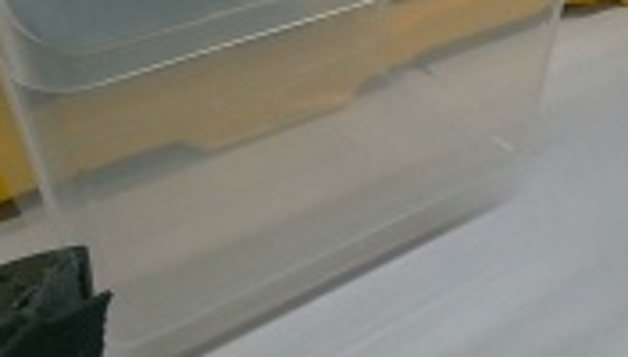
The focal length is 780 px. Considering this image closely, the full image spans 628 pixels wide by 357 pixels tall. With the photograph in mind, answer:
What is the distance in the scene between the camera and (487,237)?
21.3cm

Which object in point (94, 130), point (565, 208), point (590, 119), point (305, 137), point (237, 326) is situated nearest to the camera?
point (94, 130)

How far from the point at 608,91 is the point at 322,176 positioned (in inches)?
5.94

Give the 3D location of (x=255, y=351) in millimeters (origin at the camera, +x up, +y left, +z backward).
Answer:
(-42, 14, -186)

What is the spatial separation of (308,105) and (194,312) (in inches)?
1.94

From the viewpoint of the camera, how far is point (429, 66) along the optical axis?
0.159 m

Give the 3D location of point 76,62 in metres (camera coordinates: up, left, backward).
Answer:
(0.015, 0.030, -0.104)

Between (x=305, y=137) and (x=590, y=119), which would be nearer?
(x=305, y=137)

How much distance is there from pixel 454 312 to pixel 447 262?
18 millimetres

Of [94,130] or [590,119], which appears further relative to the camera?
[590,119]

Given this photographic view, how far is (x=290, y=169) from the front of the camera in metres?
0.155

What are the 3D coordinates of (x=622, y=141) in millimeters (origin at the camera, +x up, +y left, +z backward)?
(12, -102, -246)

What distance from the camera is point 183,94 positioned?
0.131 metres

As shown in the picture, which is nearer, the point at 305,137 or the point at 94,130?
the point at 94,130

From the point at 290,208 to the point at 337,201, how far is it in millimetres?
13

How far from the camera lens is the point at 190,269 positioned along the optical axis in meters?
0.155

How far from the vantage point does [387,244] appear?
0.213m

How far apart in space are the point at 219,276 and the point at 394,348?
0.050m

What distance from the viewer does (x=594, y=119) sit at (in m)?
0.255

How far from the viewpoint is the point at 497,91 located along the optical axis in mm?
176

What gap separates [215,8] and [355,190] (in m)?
0.068

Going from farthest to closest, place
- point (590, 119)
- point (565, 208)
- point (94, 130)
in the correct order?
point (590, 119)
point (565, 208)
point (94, 130)

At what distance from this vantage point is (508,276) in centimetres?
20.2
